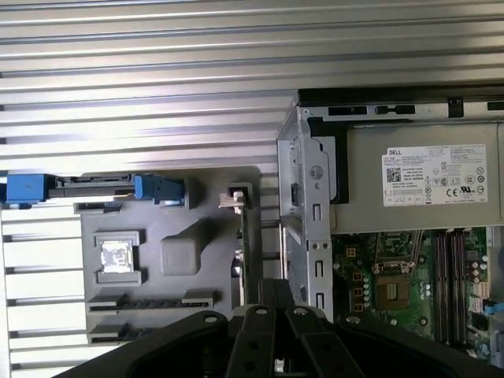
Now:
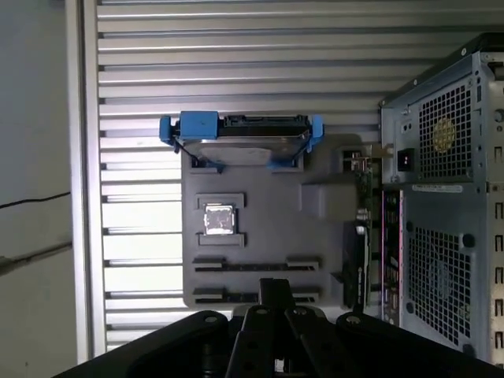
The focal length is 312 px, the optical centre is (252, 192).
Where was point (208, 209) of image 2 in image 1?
[104, 247]
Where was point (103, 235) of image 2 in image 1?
[6, 274]
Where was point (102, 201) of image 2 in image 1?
[5, 241]
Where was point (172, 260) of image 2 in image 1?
[75, 297]
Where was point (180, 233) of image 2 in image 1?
[82, 270]
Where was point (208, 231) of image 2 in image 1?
[105, 270]
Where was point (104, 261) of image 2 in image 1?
[8, 300]
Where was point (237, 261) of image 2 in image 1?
[136, 297]
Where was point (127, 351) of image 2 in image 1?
on the gripper
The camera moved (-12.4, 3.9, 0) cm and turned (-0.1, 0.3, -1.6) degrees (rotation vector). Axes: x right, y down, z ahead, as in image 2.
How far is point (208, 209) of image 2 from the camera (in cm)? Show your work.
Match in image 1: (104, 247)
Lens distortion: small
With the camera's turn undone = (104, 247) rotated by (0.1, -0.3, 1.6) degrees = (101, 242)
Parallax in x = 101 - 208 = -107 px
Pixels from centre = 101 - 252 = -151 px
Depth = (focal length * move right - pixels from centre * move ahead) / parallax = (312 * (-12.4) - (-151) * 0) / (-107) = (-3868.8 - 0) / (-107) = -3868.8 / (-107) = 36.2 cm
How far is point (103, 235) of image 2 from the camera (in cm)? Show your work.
Match in image 1: (6, 274)
Lens distortion: small
With the camera's turn undone = (6, 274) rotated by (0.1, -0.3, 1.6) degrees = (1, 267)
Parallax in x = 1 - 103 = -102 px
Pixels from centre = 1 - 252 = -251 px
Depth = (focal length * move right - pixels from centre * move ahead) / parallax = (312 * (-12.4) - (-251) * 0) / (-102) = (-3868.8 - 0) / (-102) = -3868.8 / (-102) = 37.9 cm
